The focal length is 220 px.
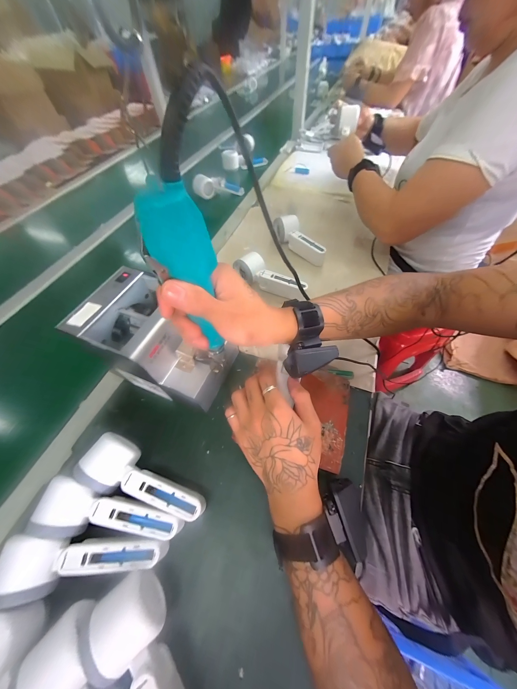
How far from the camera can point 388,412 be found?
0.476 metres

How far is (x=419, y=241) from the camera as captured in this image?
21.19 inches

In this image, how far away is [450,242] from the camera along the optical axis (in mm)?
508

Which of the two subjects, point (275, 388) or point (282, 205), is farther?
point (282, 205)

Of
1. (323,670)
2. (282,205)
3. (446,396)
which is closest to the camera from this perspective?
(323,670)

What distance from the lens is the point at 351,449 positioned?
323 millimetres

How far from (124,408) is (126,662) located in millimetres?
259

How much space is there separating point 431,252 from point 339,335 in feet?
1.456

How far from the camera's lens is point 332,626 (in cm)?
19.2

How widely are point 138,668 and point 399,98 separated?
197.6 centimetres

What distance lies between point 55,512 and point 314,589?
0.281 metres

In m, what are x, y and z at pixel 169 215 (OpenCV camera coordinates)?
(-0.058, -0.084, 0.145)

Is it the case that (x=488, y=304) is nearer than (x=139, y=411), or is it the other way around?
(x=488, y=304)

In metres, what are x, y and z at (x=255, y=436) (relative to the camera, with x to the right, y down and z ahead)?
(-0.004, 0.106, 0.257)

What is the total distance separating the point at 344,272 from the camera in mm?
514

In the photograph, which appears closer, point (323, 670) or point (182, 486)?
point (323, 670)

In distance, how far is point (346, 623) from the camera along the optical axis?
191 millimetres

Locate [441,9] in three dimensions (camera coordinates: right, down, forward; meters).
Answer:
(0.752, -1.370, 0.910)

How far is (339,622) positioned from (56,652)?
25.3cm

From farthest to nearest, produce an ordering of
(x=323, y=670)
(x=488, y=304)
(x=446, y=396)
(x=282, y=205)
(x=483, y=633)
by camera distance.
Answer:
(x=446, y=396) → (x=282, y=205) → (x=483, y=633) → (x=488, y=304) → (x=323, y=670)

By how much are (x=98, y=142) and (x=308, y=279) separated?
1121mm

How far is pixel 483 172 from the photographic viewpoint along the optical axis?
36.7 cm

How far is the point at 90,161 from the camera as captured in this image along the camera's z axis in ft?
3.076
